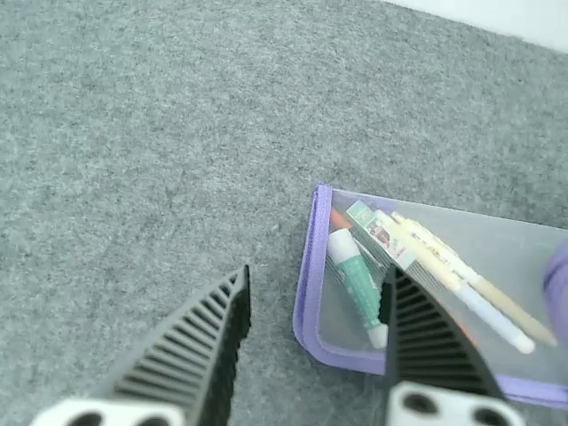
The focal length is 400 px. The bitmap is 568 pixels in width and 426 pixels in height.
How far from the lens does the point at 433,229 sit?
317 mm

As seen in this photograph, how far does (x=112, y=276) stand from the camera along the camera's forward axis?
261mm

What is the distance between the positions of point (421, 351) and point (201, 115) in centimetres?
27.4

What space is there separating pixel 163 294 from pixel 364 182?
175 millimetres

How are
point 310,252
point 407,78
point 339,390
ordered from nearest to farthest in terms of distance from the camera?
point 339,390 → point 310,252 → point 407,78

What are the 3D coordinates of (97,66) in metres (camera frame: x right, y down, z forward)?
(-0.150, -0.120, 0.326)

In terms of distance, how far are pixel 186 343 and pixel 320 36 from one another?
35.5cm

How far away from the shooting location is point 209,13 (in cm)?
37.0

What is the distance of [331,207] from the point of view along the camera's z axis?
30.9 cm

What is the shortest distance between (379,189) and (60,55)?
0.279 metres

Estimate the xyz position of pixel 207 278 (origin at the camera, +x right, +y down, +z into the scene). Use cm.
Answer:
(-5.1, 4.4, 27.1)

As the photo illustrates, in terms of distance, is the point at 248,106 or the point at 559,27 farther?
the point at 559,27

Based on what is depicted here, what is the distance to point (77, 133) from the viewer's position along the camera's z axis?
11.73 inches

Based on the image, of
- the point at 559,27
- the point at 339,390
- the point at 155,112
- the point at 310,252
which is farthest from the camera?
the point at 559,27

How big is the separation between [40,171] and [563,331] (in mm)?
398

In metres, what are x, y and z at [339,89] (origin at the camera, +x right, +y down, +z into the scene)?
(0.051, -0.112, 0.360)

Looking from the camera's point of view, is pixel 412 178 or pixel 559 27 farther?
pixel 559 27

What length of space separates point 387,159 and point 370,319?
0.137m

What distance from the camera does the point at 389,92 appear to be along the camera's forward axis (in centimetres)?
36.8

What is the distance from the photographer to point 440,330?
98mm

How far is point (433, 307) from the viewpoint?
10.7 centimetres

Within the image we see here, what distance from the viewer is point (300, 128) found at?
0.335 meters

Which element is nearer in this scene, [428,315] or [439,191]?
[428,315]
